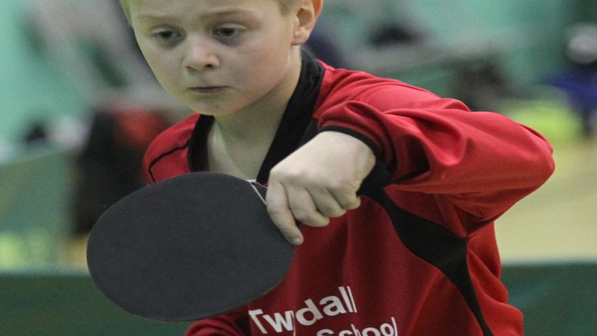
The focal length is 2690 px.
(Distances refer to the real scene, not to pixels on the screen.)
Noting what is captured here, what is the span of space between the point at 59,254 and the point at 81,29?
6713 millimetres

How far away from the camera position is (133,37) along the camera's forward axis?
57.7ft

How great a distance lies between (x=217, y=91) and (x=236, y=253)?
27cm

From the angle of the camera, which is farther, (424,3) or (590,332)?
(424,3)

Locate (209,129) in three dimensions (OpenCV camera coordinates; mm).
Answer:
(-111, -48, 3350)

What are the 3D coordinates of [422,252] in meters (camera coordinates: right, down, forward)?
(0.14, 0.10, 3.02)

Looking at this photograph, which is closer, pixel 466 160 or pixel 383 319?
pixel 466 160

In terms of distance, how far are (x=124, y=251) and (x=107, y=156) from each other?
475 inches

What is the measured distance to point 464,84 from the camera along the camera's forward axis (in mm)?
22307

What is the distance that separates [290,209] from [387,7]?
21.0 meters

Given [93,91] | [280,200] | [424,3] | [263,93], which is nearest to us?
[280,200]

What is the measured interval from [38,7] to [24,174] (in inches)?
276

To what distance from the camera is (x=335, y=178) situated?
245cm

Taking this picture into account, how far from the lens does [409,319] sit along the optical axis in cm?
312

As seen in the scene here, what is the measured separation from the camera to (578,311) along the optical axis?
6.20 m

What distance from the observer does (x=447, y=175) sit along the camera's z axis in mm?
2572

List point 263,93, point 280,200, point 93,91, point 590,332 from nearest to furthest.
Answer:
point 280,200
point 263,93
point 590,332
point 93,91

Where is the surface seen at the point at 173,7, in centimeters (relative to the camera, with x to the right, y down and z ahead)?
(-13, -17, 282)

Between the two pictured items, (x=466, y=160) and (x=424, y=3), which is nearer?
(x=466, y=160)

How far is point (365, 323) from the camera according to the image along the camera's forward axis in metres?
3.15

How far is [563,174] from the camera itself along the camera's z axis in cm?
1976

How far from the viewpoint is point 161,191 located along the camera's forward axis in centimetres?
279

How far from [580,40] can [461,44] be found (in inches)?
130
